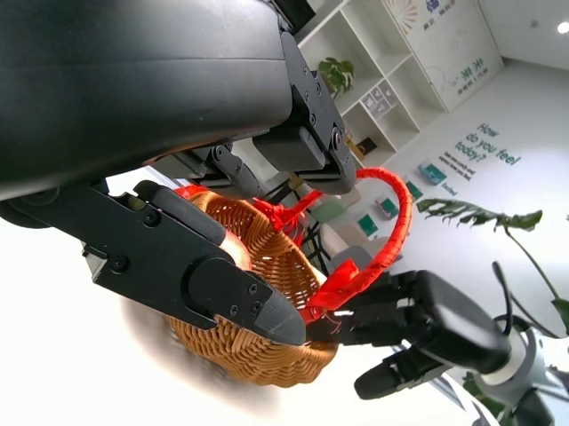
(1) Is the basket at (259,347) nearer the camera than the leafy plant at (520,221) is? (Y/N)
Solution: Y.
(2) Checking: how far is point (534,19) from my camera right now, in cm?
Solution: 281.2 cm.
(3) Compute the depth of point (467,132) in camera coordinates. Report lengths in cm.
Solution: 338.2 cm.
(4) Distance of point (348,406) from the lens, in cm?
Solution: 42.9 cm.
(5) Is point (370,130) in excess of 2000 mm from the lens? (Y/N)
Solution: Y.
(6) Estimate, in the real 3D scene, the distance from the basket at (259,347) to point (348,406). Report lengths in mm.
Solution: 249 mm.
